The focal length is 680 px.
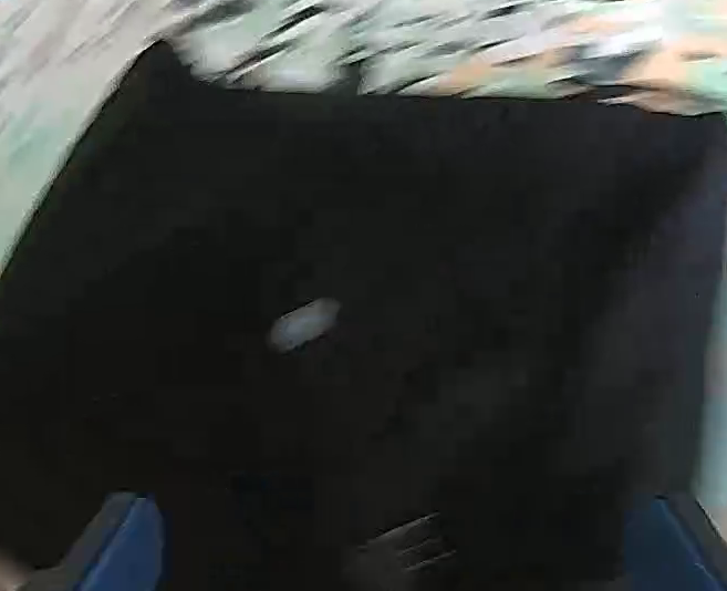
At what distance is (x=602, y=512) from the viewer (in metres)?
0.18

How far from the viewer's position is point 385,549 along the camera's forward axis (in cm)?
20.2

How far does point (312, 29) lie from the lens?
0.40 metres

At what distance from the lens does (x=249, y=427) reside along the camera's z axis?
24.2 centimetres

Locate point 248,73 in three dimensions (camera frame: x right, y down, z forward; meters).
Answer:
(-0.070, -0.134, 0.394)

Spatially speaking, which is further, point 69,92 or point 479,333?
point 69,92

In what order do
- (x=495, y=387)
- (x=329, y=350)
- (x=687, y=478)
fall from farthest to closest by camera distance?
1. (x=329, y=350)
2. (x=495, y=387)
3. (x=687, y=478)

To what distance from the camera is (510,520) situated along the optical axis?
191mm

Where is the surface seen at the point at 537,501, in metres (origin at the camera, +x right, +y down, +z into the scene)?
(0.051, 0.061, 0.191)

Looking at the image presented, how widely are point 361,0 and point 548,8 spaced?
0.412 feet

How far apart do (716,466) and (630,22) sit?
22.3cm

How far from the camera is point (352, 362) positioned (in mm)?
237

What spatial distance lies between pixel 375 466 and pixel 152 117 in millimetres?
230

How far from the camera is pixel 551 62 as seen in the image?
30.2 centimetres

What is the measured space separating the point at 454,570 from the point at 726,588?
12.1 centimetres

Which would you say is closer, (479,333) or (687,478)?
(687,478)

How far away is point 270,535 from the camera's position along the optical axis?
0.721 ft

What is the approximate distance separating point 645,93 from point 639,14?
2.43 inches

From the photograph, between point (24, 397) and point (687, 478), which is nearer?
point (687, 478)

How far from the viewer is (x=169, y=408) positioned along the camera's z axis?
26.0 cm

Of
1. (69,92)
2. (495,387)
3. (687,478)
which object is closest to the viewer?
(687,478)

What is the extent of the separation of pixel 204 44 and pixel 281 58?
3.29 inches

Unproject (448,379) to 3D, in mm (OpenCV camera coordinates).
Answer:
(28, 27, 220)
